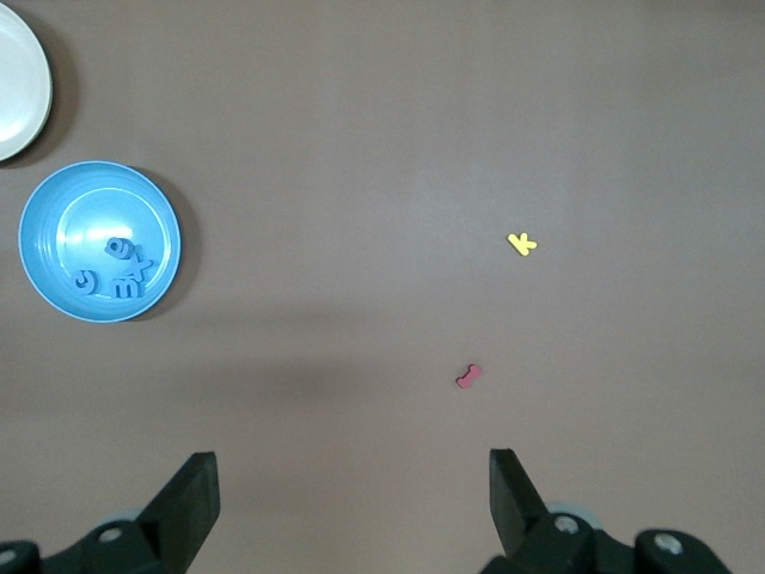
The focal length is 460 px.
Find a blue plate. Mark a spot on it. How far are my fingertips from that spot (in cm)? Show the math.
Where the fingertips would meet: pixel (354, 457), depth ≈ 16.4 cm
Blue plate: pixel (60, 203), depth ≈ 57.5 cm
Forward = object depth - fingertip depth = 57.5 - 16.4 = 41.1 cm
Right of the fingertips ≈ -39.6 cm
Down from the fingertips ≈ -16.6 cm
Distance = √(forward² + right² + down²) = √(41.1² + (-39.6)² + (-16.6)²) = 59.4 cm
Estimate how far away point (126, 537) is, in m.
0.102
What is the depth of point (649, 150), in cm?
58.6
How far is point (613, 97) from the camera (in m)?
0.581
